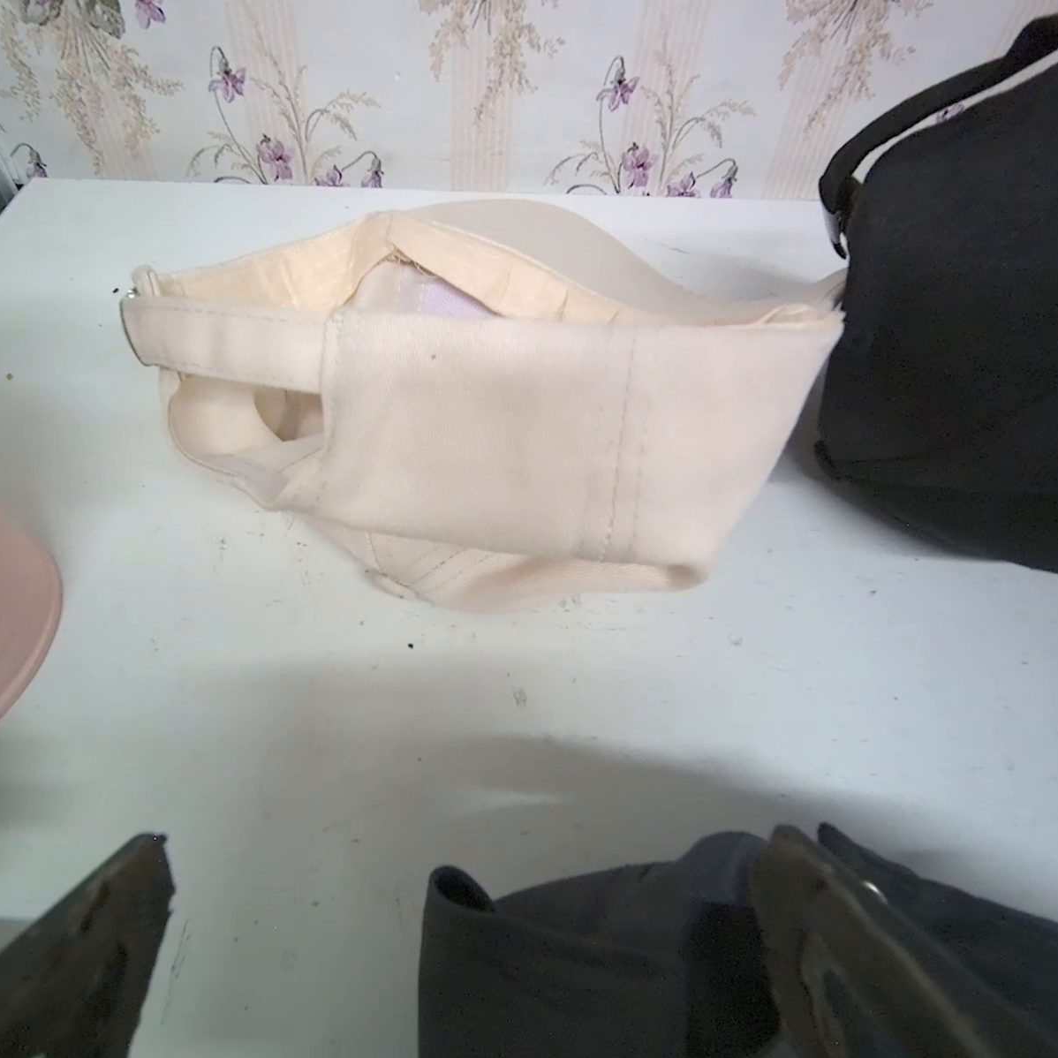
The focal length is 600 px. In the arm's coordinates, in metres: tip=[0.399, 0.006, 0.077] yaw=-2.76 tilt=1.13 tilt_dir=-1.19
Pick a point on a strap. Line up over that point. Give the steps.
Strap: at (981, 79)
Going straight down, the gripper lands at: (465, 889)
Gap right in the picture ≈ 0.147 m
Gap up in the picture ≈ 0.180 m
Picture right, in the arm's axes = (cos(yaw), sin(yaw)) = (cos(-2.76), sin(-2.76)) = (-0.928, -0.372)
Picture up, in the arm's axes = (-sin(yaw), cos(yaw)) = (0.372, -0.928)
Move = gap right * picture right + gap up * picture up = 0.147 * (-0.928, -0.372) + 0.180 * (0.372, -0.928) = (-0.069, -0.222) m
New position = tip + move = (0.399, 0.006) + (-0.069, -0.222) = (0.330, -0.216) m
Length of the move = sqrt((-0.069)^2 + (-0.222)^2) = 0.232 m
Lined up before the move (within 0.02 m)? 0.232 >= 0.02, so no
